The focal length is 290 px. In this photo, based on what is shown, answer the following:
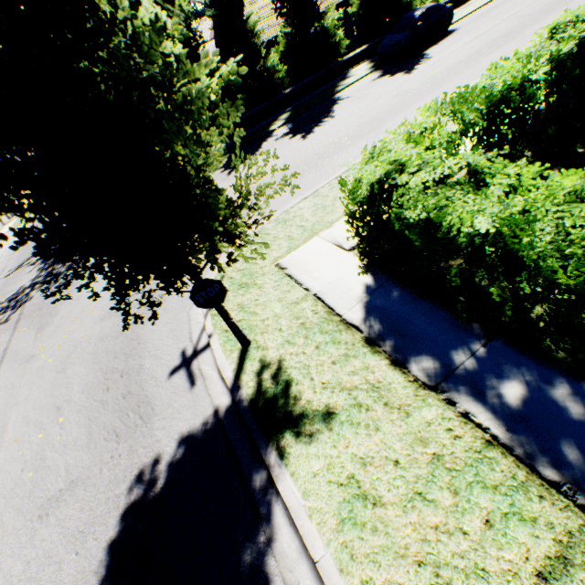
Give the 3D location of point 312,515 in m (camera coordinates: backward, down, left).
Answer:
(-3.06, 2.34, -0.21)

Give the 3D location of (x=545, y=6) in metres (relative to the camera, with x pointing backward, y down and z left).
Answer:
(-13.75, -13.43, -11.88)

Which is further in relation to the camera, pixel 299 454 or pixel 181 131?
pixel 299 454

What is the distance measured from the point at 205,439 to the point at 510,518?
3.62m

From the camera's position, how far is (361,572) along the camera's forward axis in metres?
2.63

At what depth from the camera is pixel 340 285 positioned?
5355 millimetres

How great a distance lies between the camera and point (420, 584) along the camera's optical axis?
2451 mm

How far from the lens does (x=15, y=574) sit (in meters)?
3.87

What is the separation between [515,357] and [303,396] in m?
2.63

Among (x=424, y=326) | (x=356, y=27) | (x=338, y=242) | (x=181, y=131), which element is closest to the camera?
(x=181, y=131)

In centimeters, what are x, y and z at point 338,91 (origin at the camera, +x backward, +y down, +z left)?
(-1675, -1149, -264)

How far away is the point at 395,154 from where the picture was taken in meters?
4.40

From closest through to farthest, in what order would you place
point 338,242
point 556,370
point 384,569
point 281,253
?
point 384,569 → point 556,370 → point 338,242 → point 281,253

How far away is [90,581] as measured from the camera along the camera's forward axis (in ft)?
11.4

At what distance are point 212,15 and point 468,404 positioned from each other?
22.3 m

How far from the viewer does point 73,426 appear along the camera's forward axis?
5.44 metres

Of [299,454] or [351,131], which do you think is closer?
[299,454]

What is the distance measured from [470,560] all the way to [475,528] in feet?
0.79

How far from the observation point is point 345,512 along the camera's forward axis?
2977mm

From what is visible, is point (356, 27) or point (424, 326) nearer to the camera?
point (424, 326)

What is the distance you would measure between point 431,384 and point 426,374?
144 millimetres

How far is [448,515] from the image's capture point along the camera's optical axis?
8.80 feet

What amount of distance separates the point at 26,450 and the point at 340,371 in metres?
6.04
